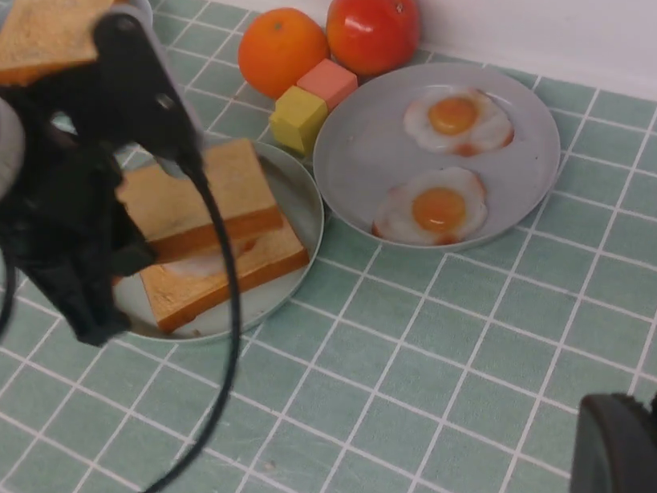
(1) What's the depth of pixel 354,71 in this frame?
a) 0.626 m
b) 0.324 m
Solution: a
(2) Give the depth of pixel 112,43 relative to the camera.
a) 0.701 m
b) 0.334 m
Solution: b
(3) Does pixel 461,230 appear closer to the camera than pixel 655,474 in this picture?
a) No
b) Yes
Solution: a
